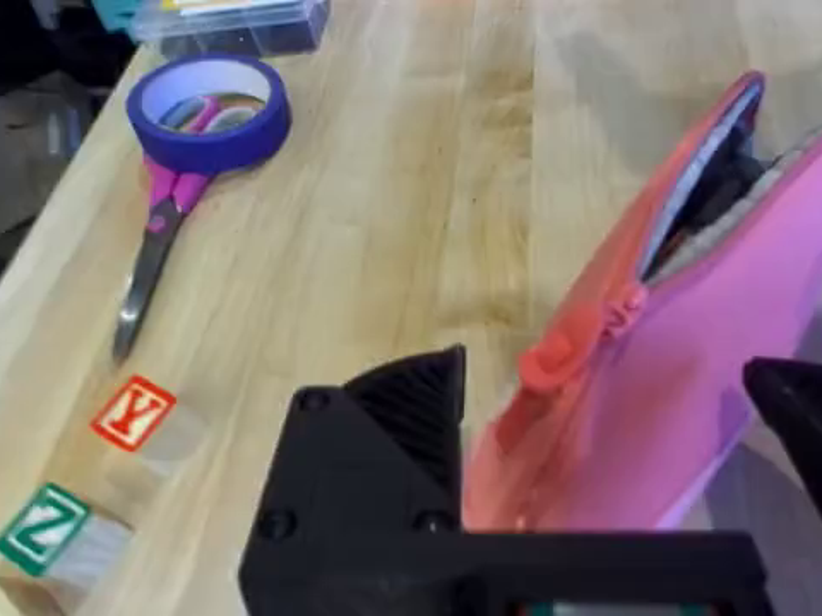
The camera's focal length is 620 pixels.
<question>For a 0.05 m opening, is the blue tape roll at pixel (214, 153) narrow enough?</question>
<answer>no</answer>
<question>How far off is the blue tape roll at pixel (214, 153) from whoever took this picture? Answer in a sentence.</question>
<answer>The range from the camera to the blue tape roll at pixel (214, 153) is 38.1 cm.</answer>
